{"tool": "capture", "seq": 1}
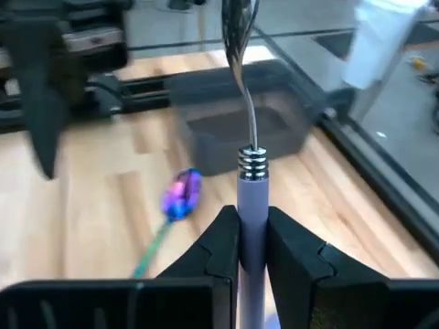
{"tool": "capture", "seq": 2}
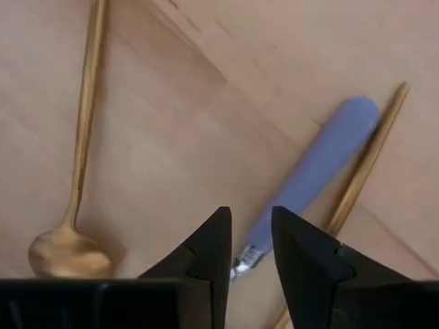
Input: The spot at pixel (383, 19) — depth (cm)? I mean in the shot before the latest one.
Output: About 178.9 centimetres.
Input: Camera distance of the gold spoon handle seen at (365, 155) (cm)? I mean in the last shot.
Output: About 13.6 centimetres.
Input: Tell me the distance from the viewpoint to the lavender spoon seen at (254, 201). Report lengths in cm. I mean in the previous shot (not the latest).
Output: About 9.2 centimetres.
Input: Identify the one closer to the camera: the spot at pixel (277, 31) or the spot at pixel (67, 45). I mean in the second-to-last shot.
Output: The spot at pixel (67, 45).
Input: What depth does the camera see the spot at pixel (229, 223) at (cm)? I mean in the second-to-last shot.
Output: About 8.8 centimetres.
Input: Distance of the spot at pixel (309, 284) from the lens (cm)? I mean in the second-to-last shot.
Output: About 6.3 centimetres.
